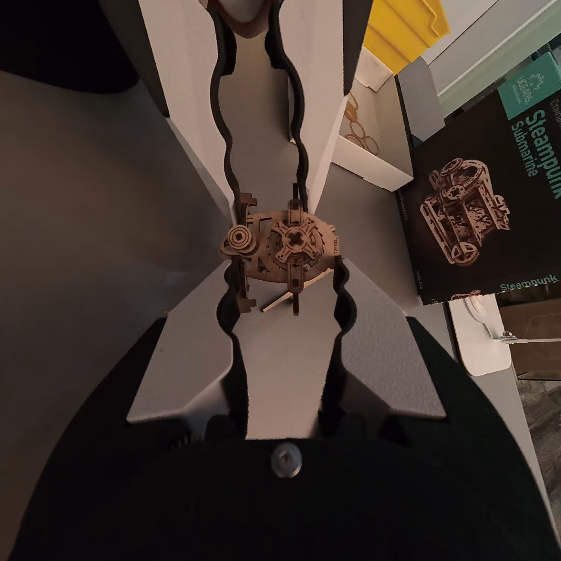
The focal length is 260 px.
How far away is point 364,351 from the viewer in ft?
0.252

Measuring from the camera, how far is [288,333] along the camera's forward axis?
0.209 metres

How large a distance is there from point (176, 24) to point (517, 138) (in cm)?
30.3

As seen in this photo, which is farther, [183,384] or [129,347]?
[129,347]

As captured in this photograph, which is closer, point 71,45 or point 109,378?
point 109,378

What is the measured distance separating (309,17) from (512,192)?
25.6cm

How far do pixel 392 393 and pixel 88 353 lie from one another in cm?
15.1

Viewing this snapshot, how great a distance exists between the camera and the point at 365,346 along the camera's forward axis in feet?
0.258

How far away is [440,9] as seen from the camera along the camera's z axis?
340mm

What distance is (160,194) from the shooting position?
0.602 feet

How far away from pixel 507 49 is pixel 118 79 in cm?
354.8

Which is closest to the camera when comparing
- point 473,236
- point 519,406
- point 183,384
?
point 183,384

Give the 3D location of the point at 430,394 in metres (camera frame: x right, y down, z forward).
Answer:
(0.038, 0.029, 0.064)

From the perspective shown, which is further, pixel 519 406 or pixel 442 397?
pixel 519 406

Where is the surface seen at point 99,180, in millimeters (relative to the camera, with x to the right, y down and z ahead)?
(-111, -62, 166)

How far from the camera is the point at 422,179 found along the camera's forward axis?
32.0 centimetres

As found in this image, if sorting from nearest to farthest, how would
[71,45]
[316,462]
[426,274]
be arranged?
[316,462]
[71,45]
[426,274]

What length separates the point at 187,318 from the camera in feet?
0.302

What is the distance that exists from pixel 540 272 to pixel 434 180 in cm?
15.0

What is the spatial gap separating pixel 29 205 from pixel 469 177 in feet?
1.212

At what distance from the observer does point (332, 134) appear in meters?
0.123

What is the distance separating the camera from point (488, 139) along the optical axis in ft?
0.850

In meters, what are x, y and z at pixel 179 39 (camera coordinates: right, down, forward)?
(-0.037, -0.090, 0.098)
